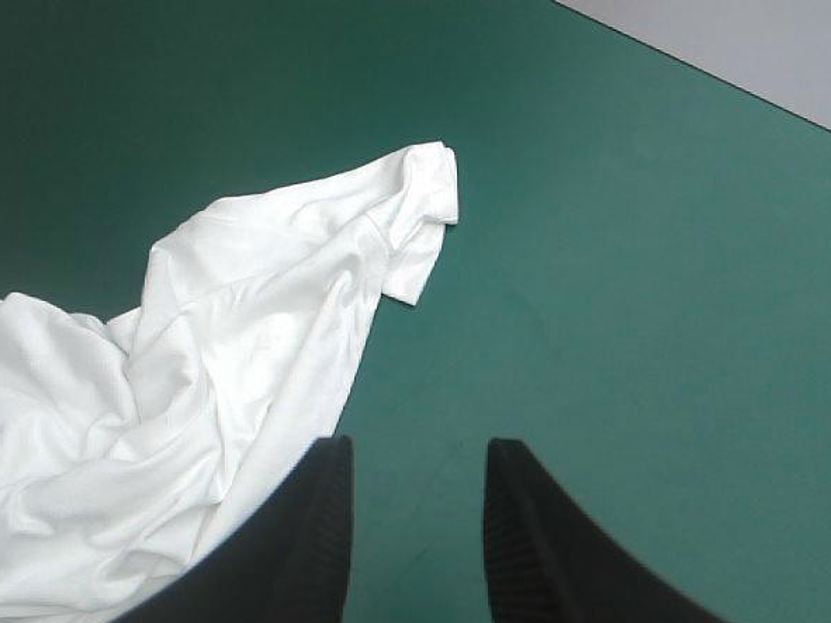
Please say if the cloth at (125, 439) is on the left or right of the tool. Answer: The answer is left.
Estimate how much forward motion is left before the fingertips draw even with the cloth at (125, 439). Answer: Close to 223 millimetres.
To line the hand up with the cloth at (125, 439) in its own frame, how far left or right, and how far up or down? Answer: The gripper should go 155 millimetres left and 128 millimetres down.
